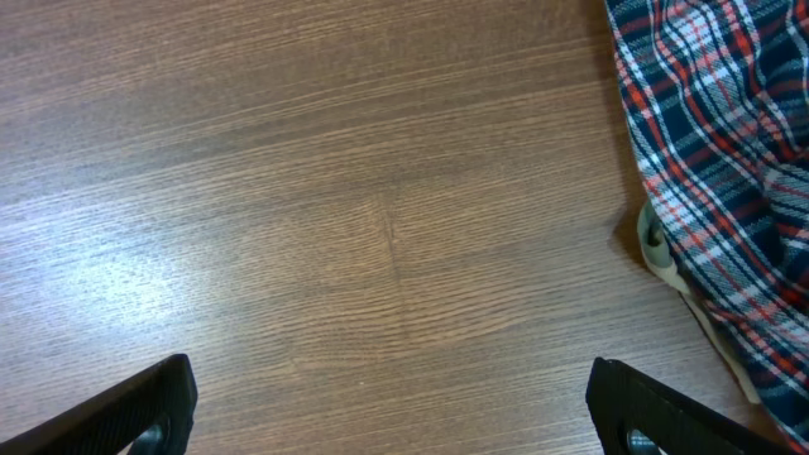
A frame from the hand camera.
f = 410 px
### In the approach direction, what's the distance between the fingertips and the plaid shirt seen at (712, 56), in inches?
7.6 inches

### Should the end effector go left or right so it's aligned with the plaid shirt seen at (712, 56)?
right

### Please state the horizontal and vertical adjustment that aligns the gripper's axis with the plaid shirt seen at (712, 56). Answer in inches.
right: 7.3 inches and up: 2.5 inches

